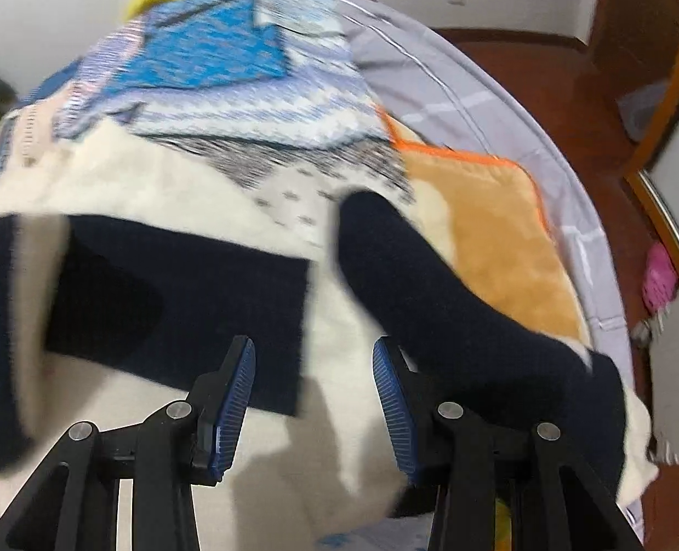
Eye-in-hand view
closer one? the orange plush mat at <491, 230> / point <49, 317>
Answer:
That's point <49, 317>.
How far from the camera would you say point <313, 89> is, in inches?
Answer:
I'd estimate 11.0 inches.
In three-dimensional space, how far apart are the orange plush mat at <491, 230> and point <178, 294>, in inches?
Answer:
Somewhere around 8.0 inches.
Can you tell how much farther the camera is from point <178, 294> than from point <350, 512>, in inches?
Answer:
1.1 inches.
